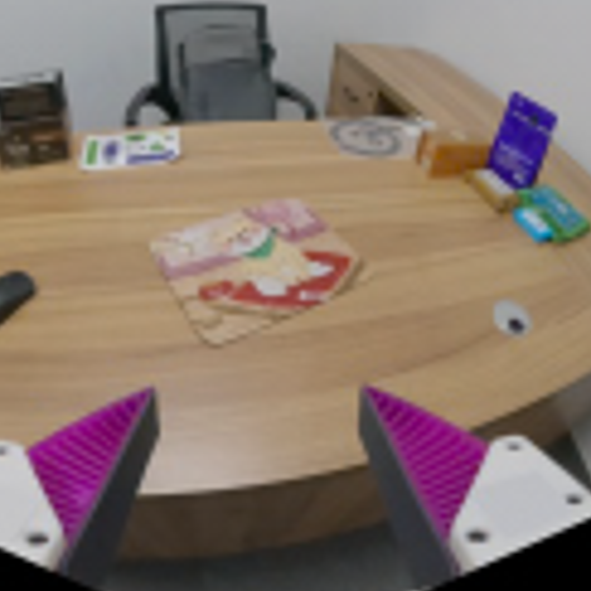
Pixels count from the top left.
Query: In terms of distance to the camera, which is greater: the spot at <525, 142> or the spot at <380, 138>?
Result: the spot at <380, 138>
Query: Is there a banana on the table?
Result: No, there isn't.
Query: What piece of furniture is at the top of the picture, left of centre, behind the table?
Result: An office chair
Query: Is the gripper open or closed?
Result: The gripper is open.
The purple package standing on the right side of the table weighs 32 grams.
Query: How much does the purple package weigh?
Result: 32 grams
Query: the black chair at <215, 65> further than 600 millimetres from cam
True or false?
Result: true
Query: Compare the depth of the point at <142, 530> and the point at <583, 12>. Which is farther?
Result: the point at <583, 12>
